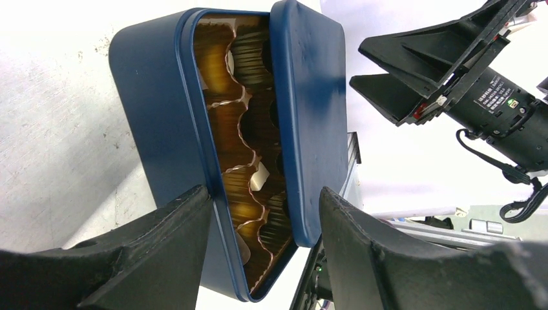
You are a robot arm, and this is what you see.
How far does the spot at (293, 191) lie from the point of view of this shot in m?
0.202 metres
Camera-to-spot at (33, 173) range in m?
0.124 metres
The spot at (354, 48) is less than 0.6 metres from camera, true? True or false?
true
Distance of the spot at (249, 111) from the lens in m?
0.220 metres
